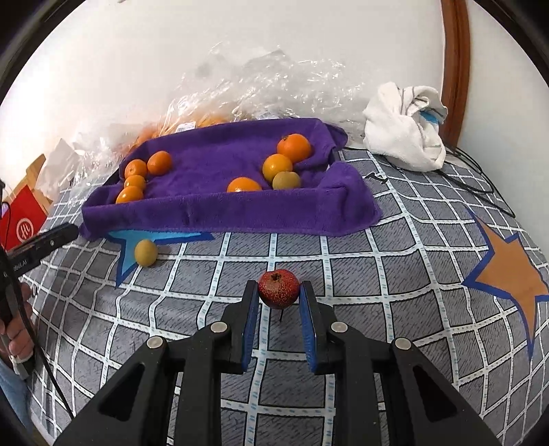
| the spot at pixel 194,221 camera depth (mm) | 189 |
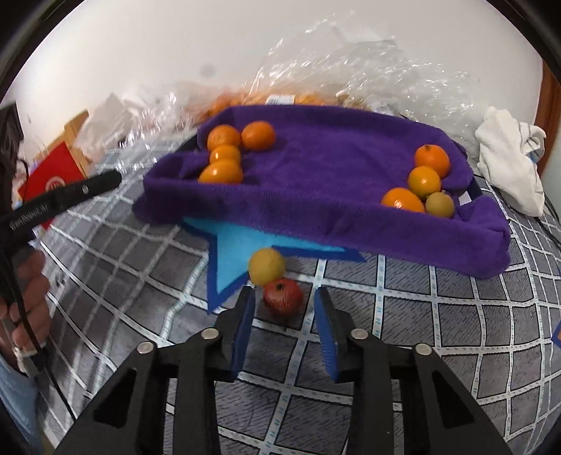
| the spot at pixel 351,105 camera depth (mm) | 295 |
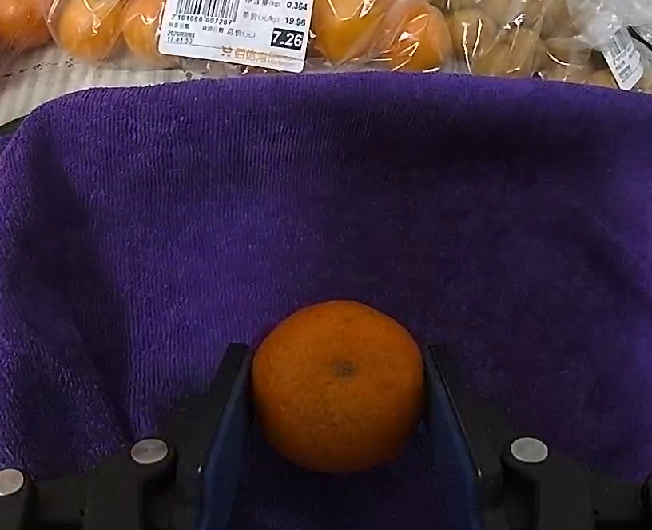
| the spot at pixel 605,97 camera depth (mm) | 156 |
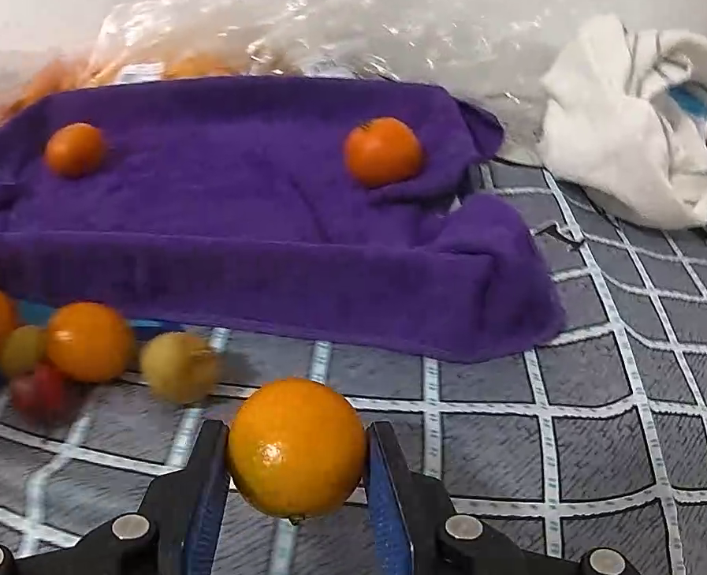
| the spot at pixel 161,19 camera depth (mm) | 401 |
